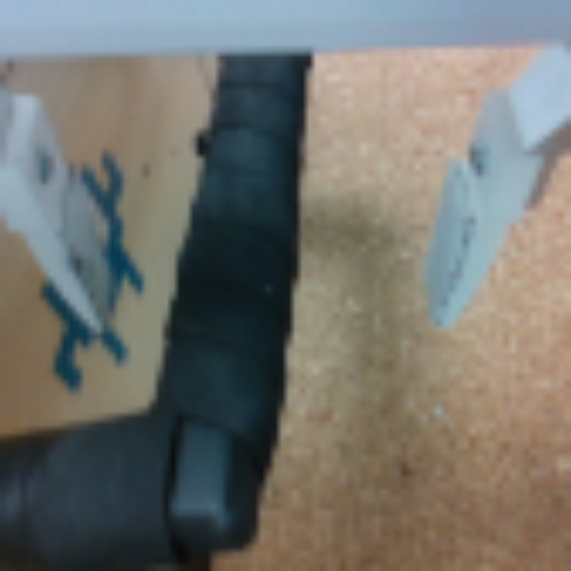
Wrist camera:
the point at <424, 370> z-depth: 31.5 cm
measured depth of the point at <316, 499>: 29.1 cm
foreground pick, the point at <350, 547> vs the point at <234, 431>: the point at <234, 431>
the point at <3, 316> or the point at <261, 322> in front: the point at <261, 322>
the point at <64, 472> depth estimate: 14.6 cm
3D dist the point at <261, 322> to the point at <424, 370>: 16.5 cm
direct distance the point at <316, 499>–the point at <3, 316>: 15.0 cm
